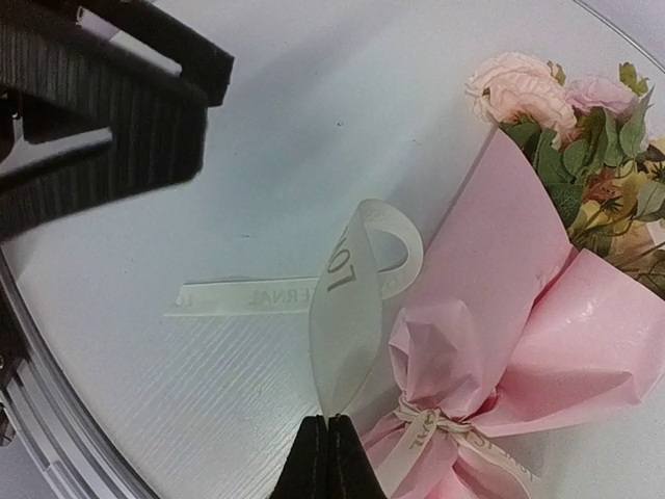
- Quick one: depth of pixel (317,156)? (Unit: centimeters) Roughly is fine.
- 28 cm
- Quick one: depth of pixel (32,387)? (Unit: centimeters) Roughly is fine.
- 24 cm
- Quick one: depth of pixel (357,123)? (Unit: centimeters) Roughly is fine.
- 28 cm
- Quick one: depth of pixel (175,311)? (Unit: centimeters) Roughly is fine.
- 26 cm
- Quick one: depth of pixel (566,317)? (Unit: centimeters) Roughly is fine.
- 15 cm
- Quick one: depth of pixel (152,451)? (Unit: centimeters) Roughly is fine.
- 23 cm
